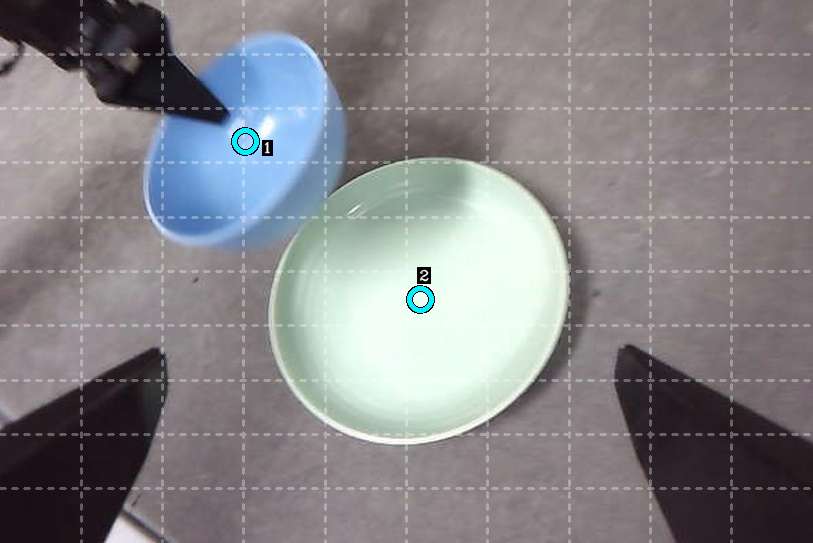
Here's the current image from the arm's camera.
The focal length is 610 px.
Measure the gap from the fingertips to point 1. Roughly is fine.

approx. 324 millimetres

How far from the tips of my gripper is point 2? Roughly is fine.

approx. 294 millimetres

